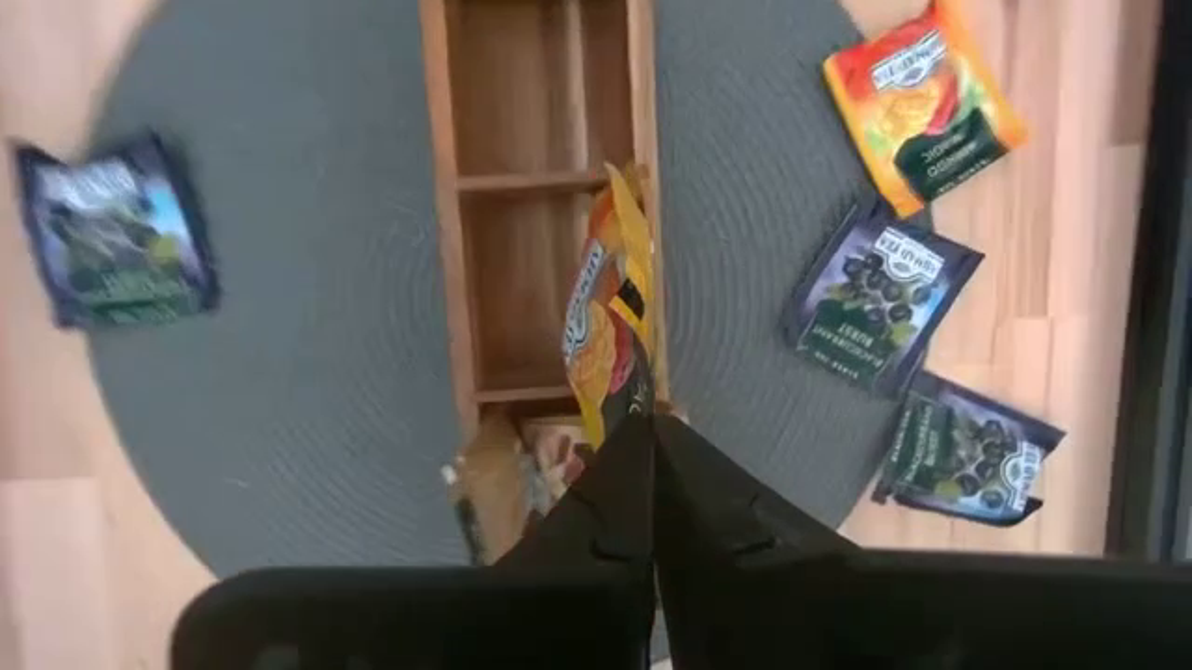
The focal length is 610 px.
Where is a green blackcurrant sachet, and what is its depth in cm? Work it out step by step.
Pixel: (971, 449)
Edge pixels: (952, 515), (991, 400)
Size in the image = √((991 − 952)² + (515 − 400)²) = 121 px
Physical size ≈ 5.8 cm
Distance = focal length × physical size / size in the image = 610 × 5.8 / 121 = 29.2 cm
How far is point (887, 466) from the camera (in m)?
0.274
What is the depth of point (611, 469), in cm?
8.1
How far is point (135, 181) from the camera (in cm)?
24.1
